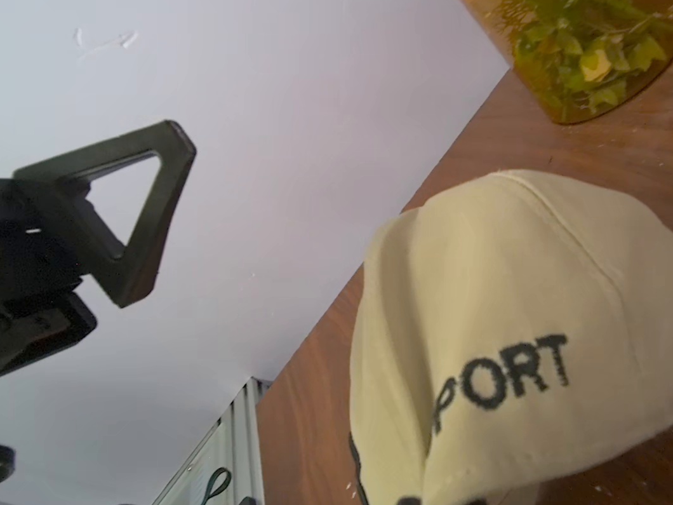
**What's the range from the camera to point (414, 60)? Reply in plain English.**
54.8 cm from the camera.

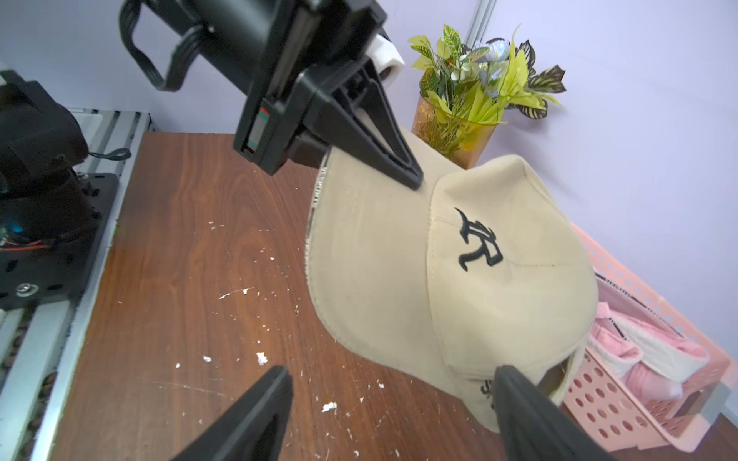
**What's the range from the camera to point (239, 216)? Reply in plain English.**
40.3 cm from the camera.

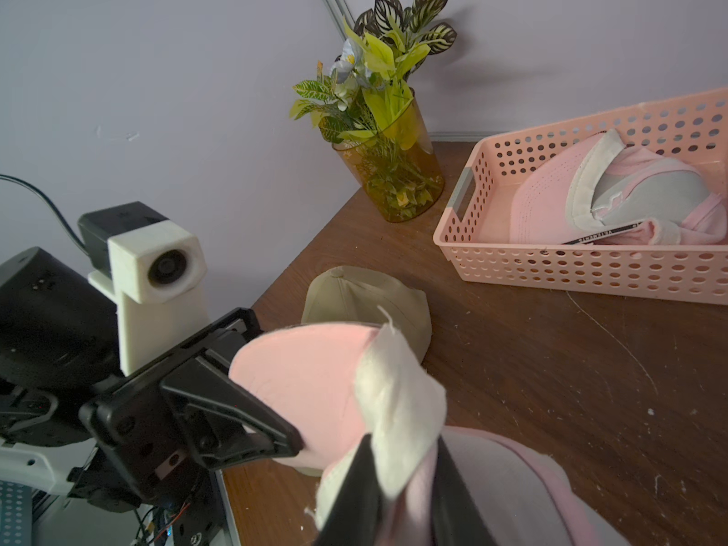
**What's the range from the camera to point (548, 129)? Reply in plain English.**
41.2 cm from the camera.

